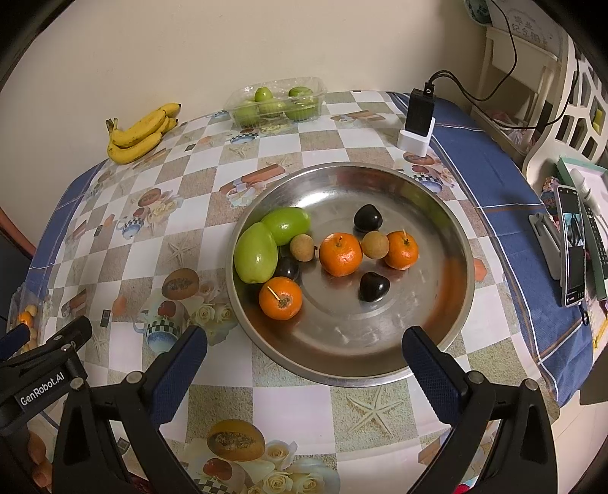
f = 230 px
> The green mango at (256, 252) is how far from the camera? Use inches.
7.6
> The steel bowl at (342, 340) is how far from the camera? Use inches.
7.6
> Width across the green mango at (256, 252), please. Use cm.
3.8
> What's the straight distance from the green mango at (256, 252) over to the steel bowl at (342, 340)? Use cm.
10.6
